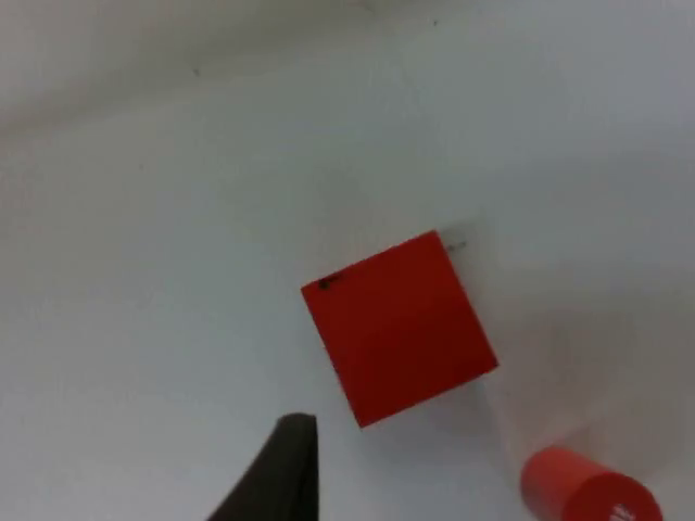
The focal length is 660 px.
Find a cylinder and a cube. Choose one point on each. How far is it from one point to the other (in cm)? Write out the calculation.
Cylinder: at (586, 490), depth ~ 19.6 cm
Cube: at (399, 329), depth ~ 21.2 cm
Offset in the image plane ~ 7.0 cm
Depth offset = 21.2 - 19.6 = 1.6 cm
Distance = sqrt(offset in the image plane**2 + depth offset**2) = sqrt(7.0**2 + 1.6**2) = 7.2 cm
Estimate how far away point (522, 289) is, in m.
0.27
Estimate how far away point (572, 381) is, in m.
0.26
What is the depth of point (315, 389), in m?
0.26
